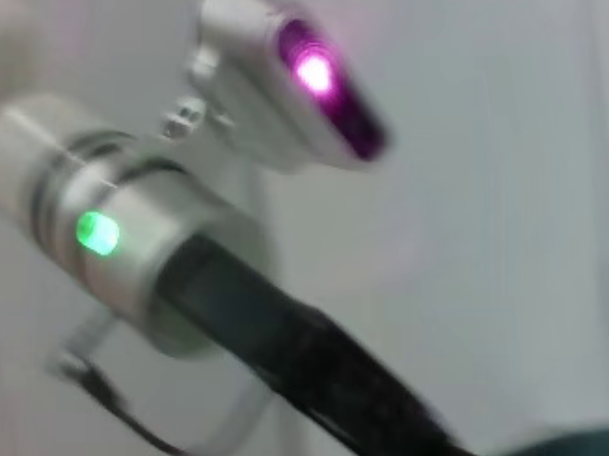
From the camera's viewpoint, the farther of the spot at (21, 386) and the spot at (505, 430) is the spot at (21, 386).
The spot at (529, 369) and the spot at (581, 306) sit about 8.8 cm from each other.
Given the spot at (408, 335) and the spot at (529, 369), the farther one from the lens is the spot at (408, 335).
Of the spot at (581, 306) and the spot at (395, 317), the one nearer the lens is the spot at (581, 306).
